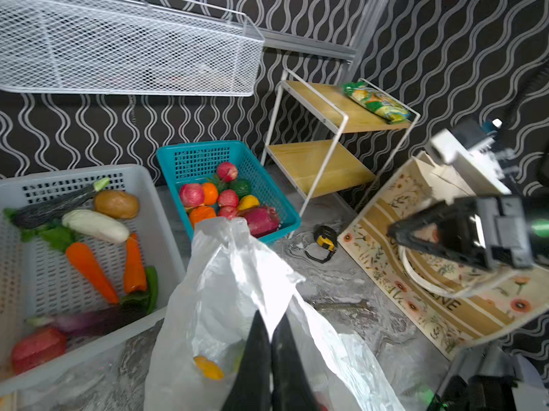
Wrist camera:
Compute the depth of pixel (67, 299) in camera coordinates. Tell me briefly.

Looks like 0.41 metres.

Compute the depth of pixel (179, 202) in camera coordinates. Tell me briefly.

Looks like 0.50 metres.

Compute the depth of pixel (518, 202) in camera coordinates. Tell me briefly.

Looks like 0.21 metres.

Compute the depth of pixel (398, 27) in camera coordinates. Tell me briefly.

Looks like 0.64 metres.

